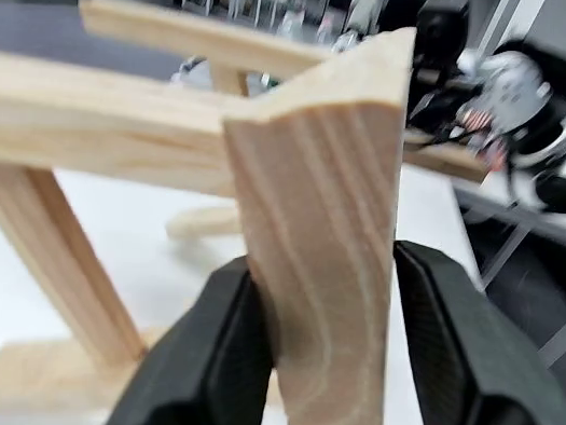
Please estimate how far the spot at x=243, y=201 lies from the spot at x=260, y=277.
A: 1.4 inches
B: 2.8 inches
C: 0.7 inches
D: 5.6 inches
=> C: 0.7 inches
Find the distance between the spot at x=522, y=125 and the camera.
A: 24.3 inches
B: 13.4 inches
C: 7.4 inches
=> B: 13.4 inches
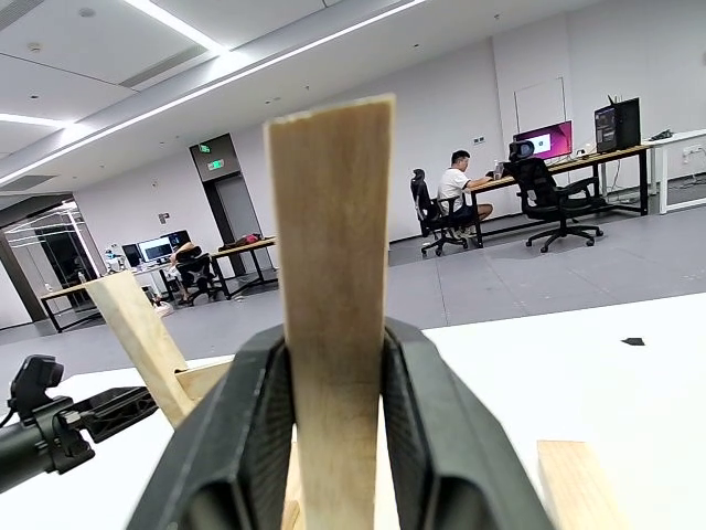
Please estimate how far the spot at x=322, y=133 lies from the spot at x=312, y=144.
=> 0.1 inches
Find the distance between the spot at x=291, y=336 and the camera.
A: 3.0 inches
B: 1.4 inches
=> A: 3.0 inches
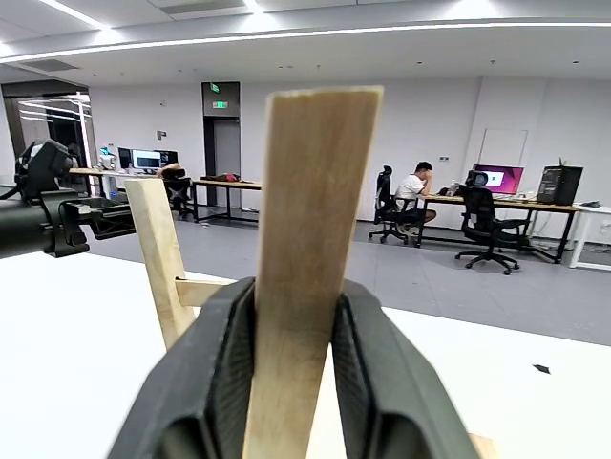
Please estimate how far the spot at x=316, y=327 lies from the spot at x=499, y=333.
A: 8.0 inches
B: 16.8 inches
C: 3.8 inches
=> B: 16.8 inches
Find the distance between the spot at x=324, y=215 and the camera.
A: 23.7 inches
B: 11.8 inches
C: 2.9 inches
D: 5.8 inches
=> C: 2.9 inches
